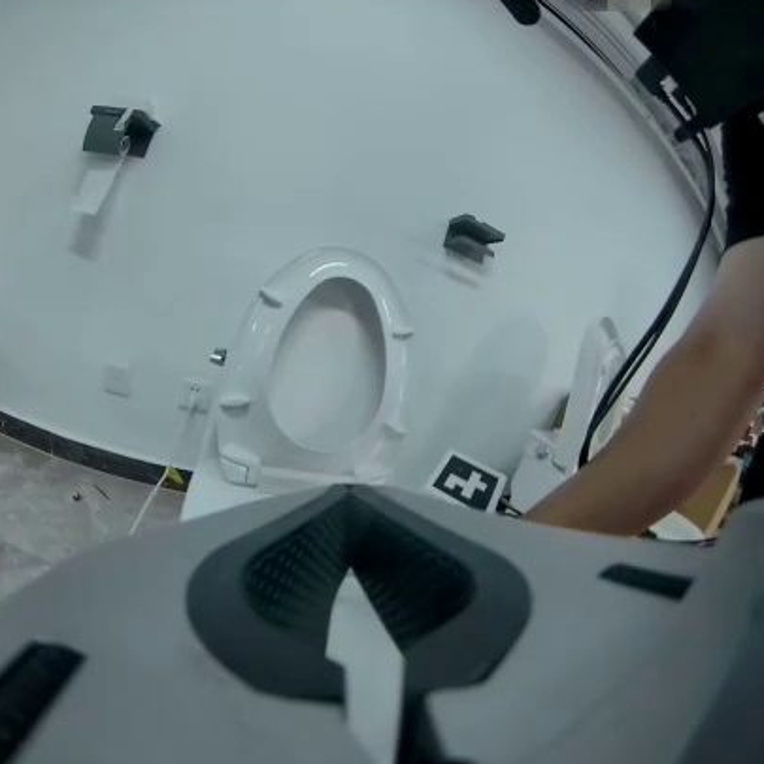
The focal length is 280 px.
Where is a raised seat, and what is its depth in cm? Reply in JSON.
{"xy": [332, 268], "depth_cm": 51.1}
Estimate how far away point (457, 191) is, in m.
0.878
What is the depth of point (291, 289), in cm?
48.6
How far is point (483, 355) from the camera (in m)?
1.015
